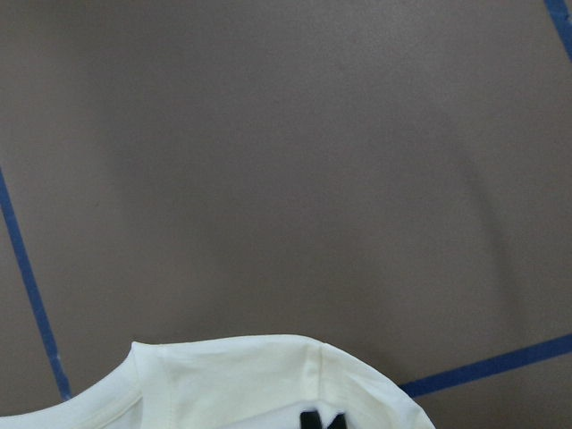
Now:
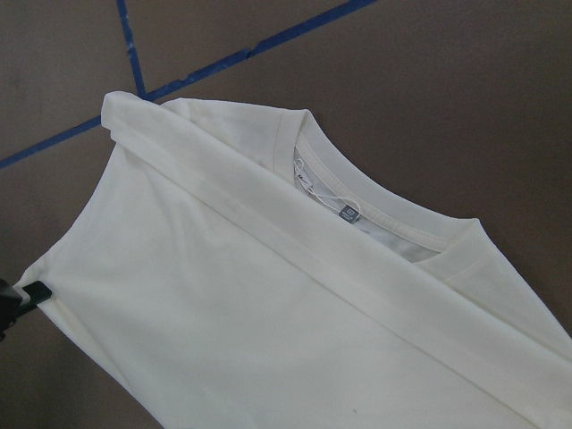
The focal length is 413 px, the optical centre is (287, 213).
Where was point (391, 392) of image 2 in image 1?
out of view
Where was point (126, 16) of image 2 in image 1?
[58, 355]
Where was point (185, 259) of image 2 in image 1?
out of view
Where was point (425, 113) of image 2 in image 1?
out of view
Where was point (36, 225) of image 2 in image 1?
out of view
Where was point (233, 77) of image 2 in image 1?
out of view
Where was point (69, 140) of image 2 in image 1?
out of view
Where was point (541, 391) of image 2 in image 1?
out of view
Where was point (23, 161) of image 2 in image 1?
out of view
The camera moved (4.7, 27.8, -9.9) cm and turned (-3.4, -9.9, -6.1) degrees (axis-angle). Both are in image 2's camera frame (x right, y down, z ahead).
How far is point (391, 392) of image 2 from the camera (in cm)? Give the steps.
Match in image 1: out of view, so can't triangulate
Estimated depth ≈ 32.4 cm
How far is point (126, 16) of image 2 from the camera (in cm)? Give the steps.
Match in image 1: (58, 355)
Lens distortion: small
With the camera's turn undone = (58, 355) rotated by (3.4, 9.9, 6.1) degrees = (136, 299)
Parallax in y = 299 - 16 = 283 px
Pixels from centre = 299 - 213 = 86 px
Depth = (focal length · move down - pixels from centre · move ahead) / parallax = (413 · 27.8 - 86 · (-9.9)) / 283 = (11481.4 - (-851.4)) / 283 = 12332.8 / 283 = 43.6 cm
